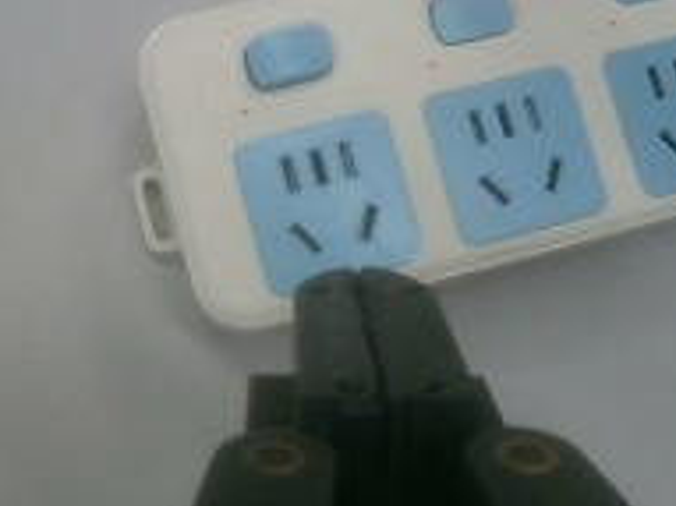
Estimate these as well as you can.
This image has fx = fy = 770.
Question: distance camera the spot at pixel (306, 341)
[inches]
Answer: About 4 in.

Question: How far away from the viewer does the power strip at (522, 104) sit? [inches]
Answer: About 7 in.

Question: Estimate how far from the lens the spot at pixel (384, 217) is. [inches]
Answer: About 7 in.

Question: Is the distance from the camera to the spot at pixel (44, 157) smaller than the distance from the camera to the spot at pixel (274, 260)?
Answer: Nope.

